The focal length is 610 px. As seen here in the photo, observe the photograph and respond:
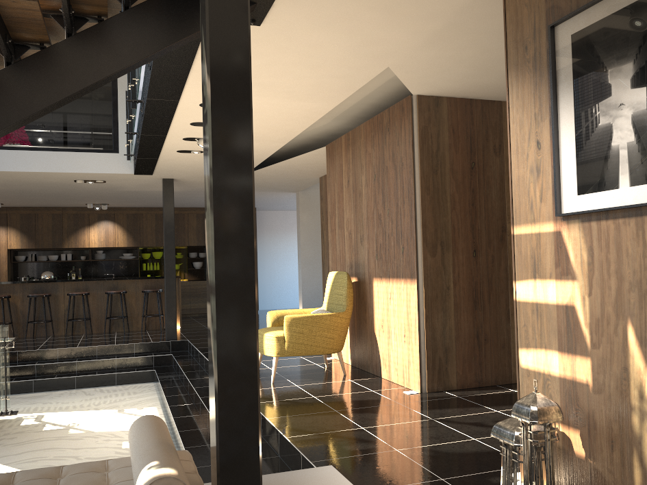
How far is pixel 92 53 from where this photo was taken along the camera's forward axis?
318 centimetres

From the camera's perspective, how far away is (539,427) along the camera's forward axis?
2.60 meters

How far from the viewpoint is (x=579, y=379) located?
2.78m

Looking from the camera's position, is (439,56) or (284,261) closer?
(439,56)

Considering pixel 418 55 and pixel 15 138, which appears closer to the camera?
pixel 418 55

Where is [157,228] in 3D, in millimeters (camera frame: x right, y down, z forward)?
(-4053, -341, 14827)

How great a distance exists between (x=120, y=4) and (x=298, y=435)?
2.96 m

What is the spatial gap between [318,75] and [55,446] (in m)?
4.40

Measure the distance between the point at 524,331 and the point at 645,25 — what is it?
5.06 feet

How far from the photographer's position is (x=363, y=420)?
14.9 ft

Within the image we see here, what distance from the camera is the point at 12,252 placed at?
14264 millimetres

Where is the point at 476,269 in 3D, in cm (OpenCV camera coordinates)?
(142, 25, 563)

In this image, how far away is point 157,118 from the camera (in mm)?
6051

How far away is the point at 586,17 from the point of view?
2.68 m

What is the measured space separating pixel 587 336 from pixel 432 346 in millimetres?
2786

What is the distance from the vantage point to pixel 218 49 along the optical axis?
2427 mm

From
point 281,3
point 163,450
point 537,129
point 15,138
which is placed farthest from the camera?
point 15,138

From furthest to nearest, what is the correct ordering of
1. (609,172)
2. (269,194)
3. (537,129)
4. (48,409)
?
(269,194) > (48,409) > (537,129) > (609,172)

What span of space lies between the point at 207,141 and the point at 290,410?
9.99 ft

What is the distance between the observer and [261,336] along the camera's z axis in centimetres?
633

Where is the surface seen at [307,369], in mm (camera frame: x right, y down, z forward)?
(-177, 1434, 6837)

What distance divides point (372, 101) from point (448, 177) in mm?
1747
